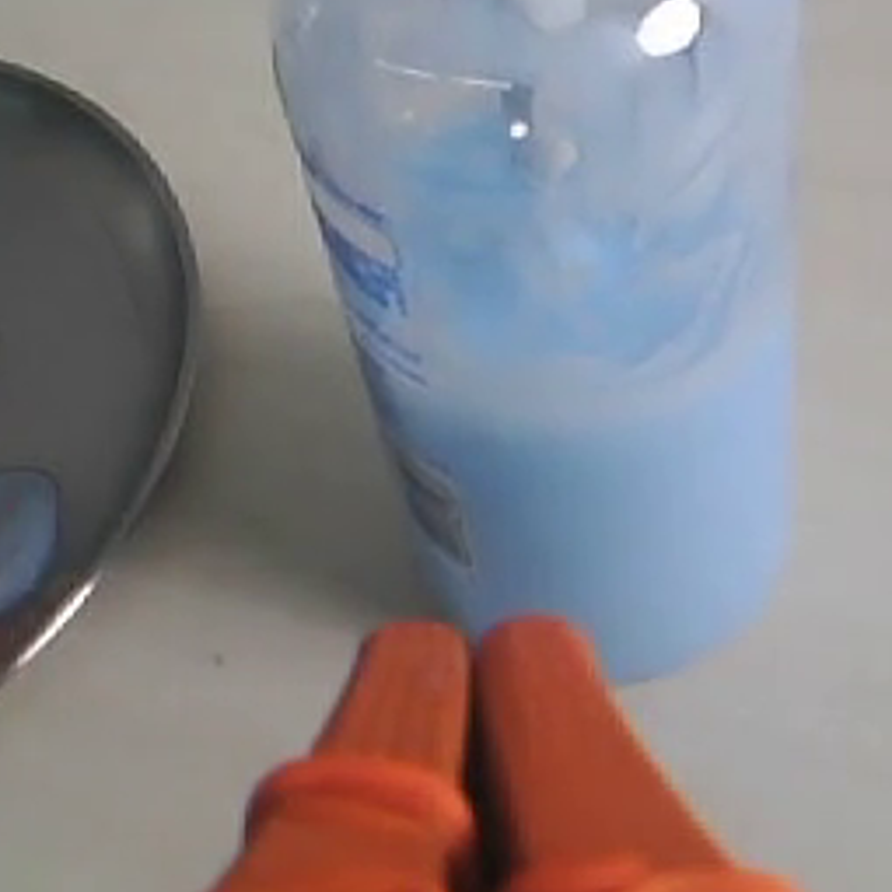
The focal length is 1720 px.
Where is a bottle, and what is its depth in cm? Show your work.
Pixel: (543, 204)
Endpoints: (281, 92), (795, 92)
Apparent span = 795 - 281 = 514 px
Actual span ≈ 8.2 cm
Depth = focal length · actual span / apparent span = 1720 · 8.2 / 514 = 27.4 cm
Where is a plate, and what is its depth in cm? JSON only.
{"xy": [75, 239], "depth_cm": 48.2}
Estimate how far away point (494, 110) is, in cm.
25.5
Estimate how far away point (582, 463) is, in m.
0.310
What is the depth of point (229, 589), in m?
0.414
